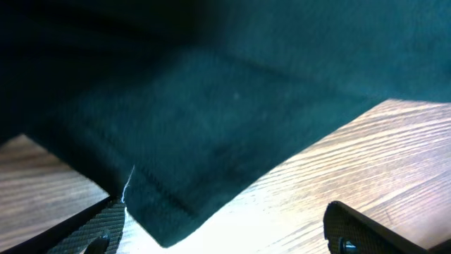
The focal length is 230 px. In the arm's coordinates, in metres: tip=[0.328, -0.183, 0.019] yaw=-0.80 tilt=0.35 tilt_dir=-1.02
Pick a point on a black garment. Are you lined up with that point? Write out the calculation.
Black garment: at (187, 89)
Where the gripper would land: (206, 166)
Gap right in the image ≈ -0.006 m
Gap up in the image ≈ 0.042 m
Image right, in the arm's axes = (cos(yaw), sin(yaw)) = (cos(-0.80), sin(-0.80)) = (0.697, -0.717)
Image up, in the arm's axes = (-sin(yaw), cos(yaw)) = (0.717, 0.697)
Move = gap right × image right + gap up × image up = -0.006 × (0.697, -0.717) + 0.042 × (0.717, 0.697) = (0.026, 0.034) m
New position = tip + move = (0.328, -0.183) + (0.026, 0.034) = (0.354, -0.149) m
Distance to move = √(0.026² + 0.034²) = 0.043 m
Lined up (within 0.02 m)? 0.043 ≥ 0.02, so no
